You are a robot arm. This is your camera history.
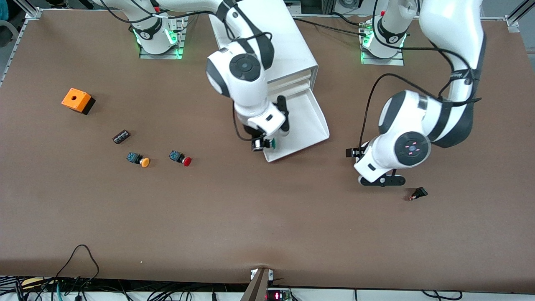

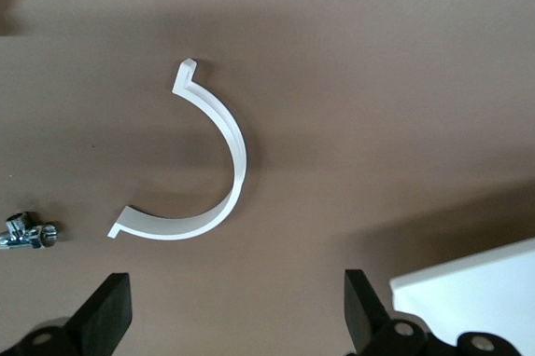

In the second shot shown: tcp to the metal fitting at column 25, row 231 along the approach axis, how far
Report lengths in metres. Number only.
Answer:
0.203
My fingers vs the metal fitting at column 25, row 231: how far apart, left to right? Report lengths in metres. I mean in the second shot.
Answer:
left by 0.236
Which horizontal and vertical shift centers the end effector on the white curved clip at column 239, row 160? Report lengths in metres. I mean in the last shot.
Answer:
left by 0.010 and up by 0.033
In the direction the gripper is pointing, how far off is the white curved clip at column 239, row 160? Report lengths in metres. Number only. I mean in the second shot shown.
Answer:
0.153
